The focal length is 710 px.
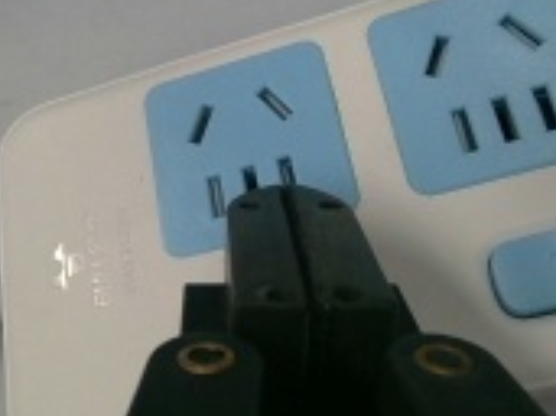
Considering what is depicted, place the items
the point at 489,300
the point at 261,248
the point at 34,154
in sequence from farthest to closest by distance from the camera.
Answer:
the point at 34,154 → the point at 489,300 → the point at 261,248

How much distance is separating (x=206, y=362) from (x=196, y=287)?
0.021 metres

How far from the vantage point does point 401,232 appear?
0.114m

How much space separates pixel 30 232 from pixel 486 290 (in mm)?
80

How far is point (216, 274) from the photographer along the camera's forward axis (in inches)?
4.61

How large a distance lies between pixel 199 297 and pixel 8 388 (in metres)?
0.054

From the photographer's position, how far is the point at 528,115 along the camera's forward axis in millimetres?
115

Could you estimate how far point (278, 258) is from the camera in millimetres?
82

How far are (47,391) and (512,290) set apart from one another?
0.077 m

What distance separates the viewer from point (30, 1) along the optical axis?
184 mm

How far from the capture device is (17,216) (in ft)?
0.426

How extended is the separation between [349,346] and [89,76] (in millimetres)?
121

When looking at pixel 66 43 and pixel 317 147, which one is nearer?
pixel 317 147

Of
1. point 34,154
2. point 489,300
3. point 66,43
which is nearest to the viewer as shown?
point 489,300

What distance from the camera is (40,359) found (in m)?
0.120

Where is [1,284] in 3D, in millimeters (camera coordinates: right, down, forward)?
(-51, 14, 127)

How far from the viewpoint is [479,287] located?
10.9 centimetres

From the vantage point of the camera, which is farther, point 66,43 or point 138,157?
point 66,43

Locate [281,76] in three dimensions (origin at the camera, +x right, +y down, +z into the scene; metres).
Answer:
(0.000, -0.024, 0.126)

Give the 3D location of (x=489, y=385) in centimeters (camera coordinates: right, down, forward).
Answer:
(1.9, 1.6, 6.7)

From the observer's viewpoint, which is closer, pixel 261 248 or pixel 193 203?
pixel 261 248

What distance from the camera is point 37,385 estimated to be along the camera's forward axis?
0.119 meters
